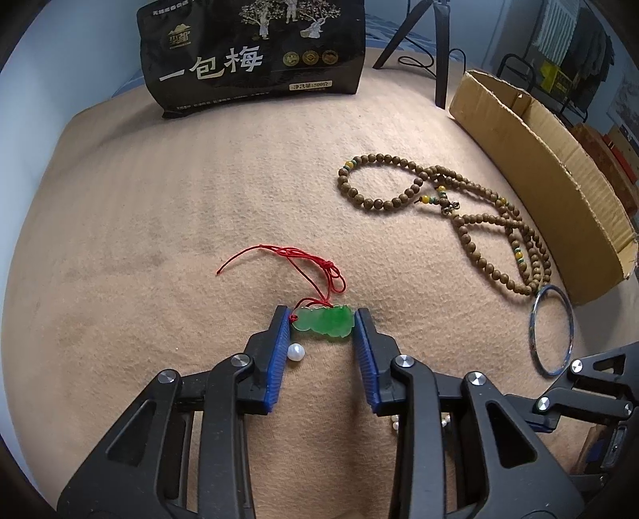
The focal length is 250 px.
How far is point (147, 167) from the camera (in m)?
0.17
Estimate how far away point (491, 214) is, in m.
0.16
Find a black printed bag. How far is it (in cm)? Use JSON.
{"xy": [324, 58], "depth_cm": 19.5}
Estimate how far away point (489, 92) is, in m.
0.15
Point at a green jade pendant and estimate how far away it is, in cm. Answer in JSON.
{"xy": [336, 321], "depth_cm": 11.7}
